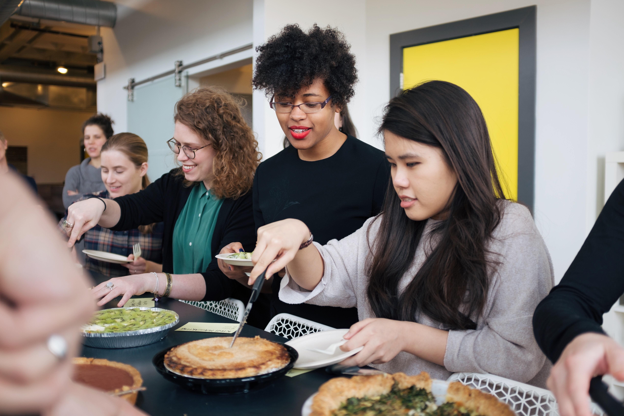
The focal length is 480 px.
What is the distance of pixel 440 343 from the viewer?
1.15m

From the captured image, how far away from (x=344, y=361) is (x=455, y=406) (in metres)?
0.27

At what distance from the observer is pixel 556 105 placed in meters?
2.63

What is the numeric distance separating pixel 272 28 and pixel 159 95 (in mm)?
2317

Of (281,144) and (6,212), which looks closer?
(6,212)

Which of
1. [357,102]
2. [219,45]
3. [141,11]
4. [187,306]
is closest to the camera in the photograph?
[187,306]

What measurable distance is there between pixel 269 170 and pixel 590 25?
187cm

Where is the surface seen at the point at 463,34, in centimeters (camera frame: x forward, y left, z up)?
(302, -96, 109)

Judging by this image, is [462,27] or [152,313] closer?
[152,313]

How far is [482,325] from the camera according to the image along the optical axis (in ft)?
3.90

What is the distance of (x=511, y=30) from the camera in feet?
9.21

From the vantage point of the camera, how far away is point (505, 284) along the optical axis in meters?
1.15

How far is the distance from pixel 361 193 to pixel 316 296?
45 centimetres

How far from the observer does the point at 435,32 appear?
10.4 ft

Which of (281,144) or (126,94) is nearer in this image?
(281,144)

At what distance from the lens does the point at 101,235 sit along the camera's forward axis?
2666 millimetres

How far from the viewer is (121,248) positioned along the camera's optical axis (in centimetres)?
262

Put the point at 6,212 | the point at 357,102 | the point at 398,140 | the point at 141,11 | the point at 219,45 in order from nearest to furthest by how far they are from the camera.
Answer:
the point at 6,212 → the point at 398,140 → the point at 357,102 → the point at 219,45 → the point at 141,11

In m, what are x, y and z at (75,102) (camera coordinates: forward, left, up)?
(11.62, 5.75, 2.56)

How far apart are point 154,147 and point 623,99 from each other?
447 centimetres

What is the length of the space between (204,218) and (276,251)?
3.77 feet

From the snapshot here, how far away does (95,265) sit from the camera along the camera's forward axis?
259 centimetres

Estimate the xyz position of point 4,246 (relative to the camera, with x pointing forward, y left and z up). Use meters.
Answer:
(0.26, 0.16, -0.02)
